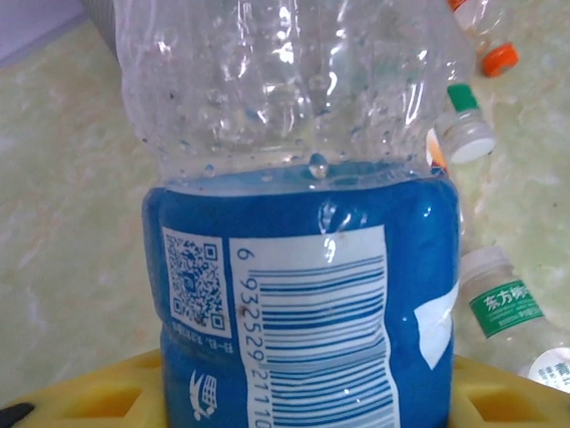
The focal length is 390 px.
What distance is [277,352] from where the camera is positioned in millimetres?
54

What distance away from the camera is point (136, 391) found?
0.231 feet

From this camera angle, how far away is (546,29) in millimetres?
430

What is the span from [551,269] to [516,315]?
3.44 inches

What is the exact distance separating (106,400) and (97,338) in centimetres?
26.0

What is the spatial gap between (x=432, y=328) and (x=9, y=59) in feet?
1.728

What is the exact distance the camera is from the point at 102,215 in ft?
1.132

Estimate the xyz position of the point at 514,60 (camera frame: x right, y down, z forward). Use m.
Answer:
(0.226, -0.151, 0.381)

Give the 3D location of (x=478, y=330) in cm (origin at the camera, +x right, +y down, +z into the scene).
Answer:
(14.7, 8.8, 29.3)

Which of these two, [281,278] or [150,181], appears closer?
[281,278]

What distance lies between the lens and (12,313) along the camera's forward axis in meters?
0.310

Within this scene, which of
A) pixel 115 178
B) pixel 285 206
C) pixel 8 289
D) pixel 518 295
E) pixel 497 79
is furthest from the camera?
pixel 497 79

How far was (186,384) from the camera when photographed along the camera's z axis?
60mm

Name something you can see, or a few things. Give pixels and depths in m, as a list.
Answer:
- bottle (295,279): 0.052 m

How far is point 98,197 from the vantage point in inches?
13.89

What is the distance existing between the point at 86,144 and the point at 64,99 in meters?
0.067

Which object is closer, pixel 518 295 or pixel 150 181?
pixel 518 295

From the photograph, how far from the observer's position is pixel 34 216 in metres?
0.347
